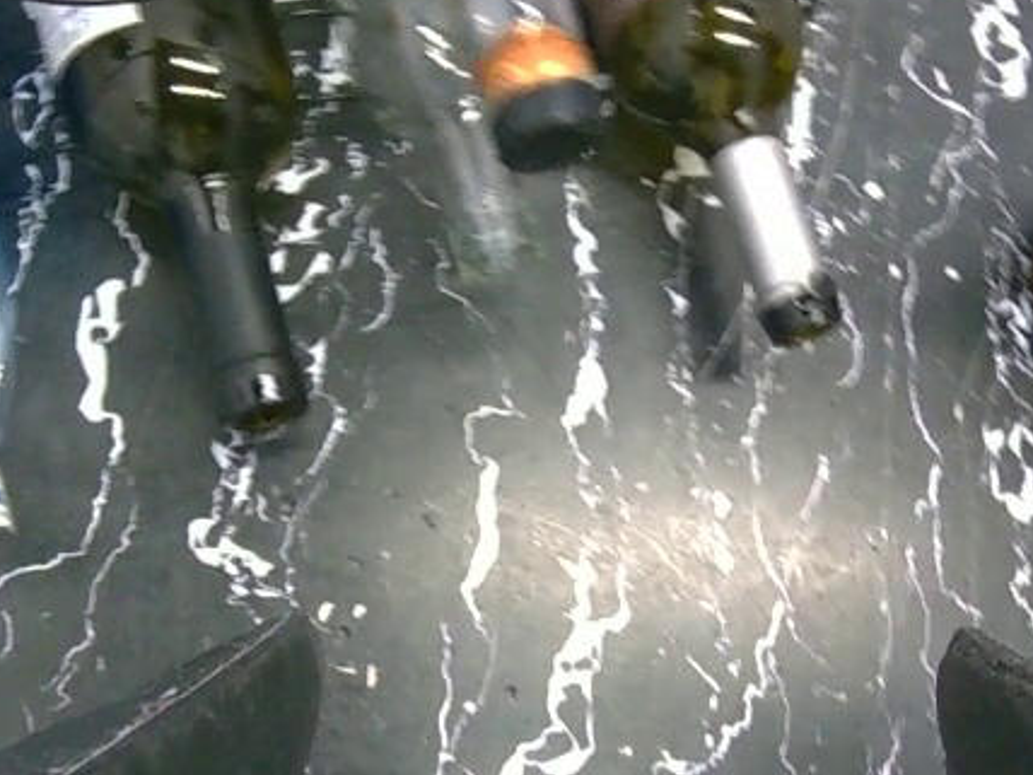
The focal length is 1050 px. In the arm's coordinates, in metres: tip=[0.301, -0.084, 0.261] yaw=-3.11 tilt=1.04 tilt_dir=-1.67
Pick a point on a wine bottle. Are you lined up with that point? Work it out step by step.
Wine bottle: at (696, 20)
Going straight down, the gripper lands at: (480, 659)
Offset right in the image ~ 0.062 m
Offset up in the image ~ 0.218 m
Image right, in the arm's axes = (cos(yaw), sin(yaw)) = (cos(-3.11), sin(-3.11)) = (-1.000, -0.032)
Image up, in the arm's axes = (-sin(yaw), cos(yaw)) = (0.032, -1.000)
Move = offset right * image right + offset up * image up = 0.062 * (-1.000, -0.032) + 0.218 * (0.032, -1.000) = (-0.055, -0.220) m
Goal = tip + move = (0.301, -0.084) + (-0.055, -0.220) = (0.246, -0.304) m
Distance to move = sqrt((-0.055)**2 + (-0.220)**2) = 0.227 m
Lined up (within 0.02 m)? 0.227 >= 0.02, so no
